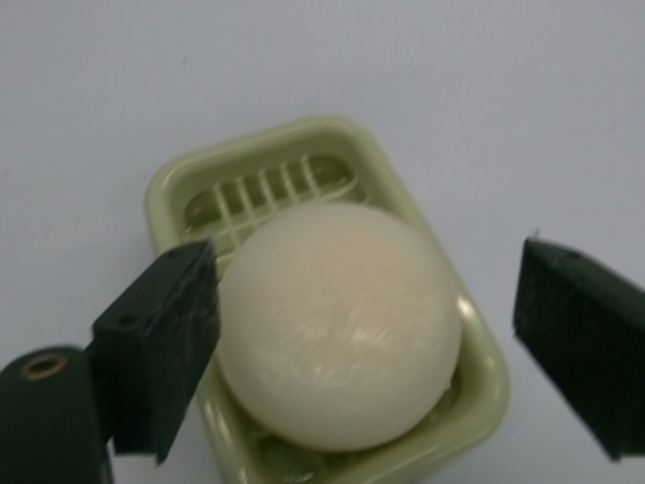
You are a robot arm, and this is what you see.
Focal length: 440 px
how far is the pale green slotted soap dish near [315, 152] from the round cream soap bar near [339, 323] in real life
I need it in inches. about 3.1 in
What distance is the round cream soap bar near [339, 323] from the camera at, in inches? about 4.4 in
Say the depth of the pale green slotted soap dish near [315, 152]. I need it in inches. about 6.5 in
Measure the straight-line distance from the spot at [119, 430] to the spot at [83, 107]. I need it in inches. about 7.1 in
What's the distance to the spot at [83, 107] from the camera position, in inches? about 7.9 in
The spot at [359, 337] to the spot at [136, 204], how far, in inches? about 4.6 in
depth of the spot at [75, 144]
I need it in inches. about 7.6 in
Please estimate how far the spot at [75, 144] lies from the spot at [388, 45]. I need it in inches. about 6.3 in
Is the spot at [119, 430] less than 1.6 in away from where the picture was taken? nope
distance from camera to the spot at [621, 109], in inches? about 8.4 in
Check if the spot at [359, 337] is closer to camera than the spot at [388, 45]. yep
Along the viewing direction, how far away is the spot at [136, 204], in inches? about 7.1 in
